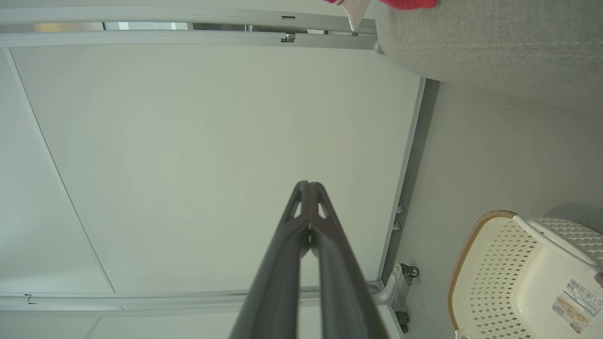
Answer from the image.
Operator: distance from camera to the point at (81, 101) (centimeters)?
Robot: 65.2
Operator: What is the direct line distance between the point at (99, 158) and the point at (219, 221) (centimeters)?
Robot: 44.1
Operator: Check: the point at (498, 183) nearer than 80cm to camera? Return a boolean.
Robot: True
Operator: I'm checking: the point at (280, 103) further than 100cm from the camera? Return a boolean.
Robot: False
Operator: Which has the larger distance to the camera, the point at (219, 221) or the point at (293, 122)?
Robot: point at (219, 221)
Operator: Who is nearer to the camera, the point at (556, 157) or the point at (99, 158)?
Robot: point at (556, 157)
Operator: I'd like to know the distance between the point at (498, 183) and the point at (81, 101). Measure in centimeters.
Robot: 113.7
